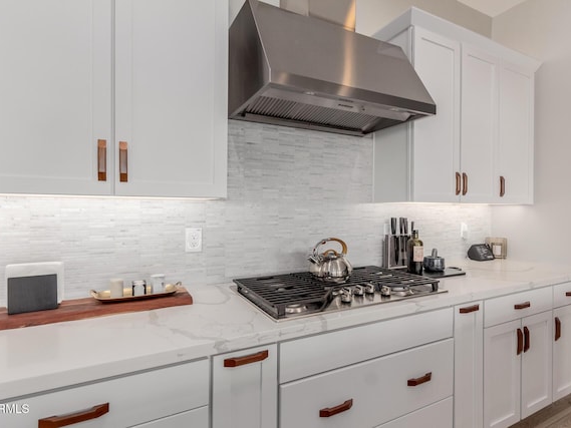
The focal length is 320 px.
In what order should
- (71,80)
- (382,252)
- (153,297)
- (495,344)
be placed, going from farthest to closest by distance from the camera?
(382,252), (495,344), (153,297), (71,80)

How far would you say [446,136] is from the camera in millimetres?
1931

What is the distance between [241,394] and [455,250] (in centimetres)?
212

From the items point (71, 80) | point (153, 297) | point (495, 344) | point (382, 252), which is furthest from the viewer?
point (382, 252)

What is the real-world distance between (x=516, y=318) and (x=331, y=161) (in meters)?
1.32

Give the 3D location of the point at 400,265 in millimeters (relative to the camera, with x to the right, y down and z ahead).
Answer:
(768, 342, 2148)

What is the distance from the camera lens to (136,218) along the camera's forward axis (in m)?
1.45

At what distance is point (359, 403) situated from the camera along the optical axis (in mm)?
1229

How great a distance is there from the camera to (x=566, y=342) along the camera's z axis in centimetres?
203

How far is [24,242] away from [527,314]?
8.13ft

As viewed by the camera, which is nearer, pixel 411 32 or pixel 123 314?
pixel 123 314

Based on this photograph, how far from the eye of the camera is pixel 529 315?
5.91 ft

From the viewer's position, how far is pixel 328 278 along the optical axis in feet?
5.27

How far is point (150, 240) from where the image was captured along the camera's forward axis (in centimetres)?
148

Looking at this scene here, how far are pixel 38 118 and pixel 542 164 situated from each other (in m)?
3.07

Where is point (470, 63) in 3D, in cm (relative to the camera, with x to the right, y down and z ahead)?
(115, -94, 202)

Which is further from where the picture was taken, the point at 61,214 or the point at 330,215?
the point at 330,215

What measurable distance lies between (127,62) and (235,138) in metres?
0.63

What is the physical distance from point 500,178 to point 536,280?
726 mm

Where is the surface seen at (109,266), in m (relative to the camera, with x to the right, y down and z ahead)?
(-0.78, 0.23, 1.40)

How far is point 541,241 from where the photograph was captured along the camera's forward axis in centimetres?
243

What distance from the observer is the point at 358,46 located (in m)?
1.52

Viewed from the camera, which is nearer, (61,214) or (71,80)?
(71,80)
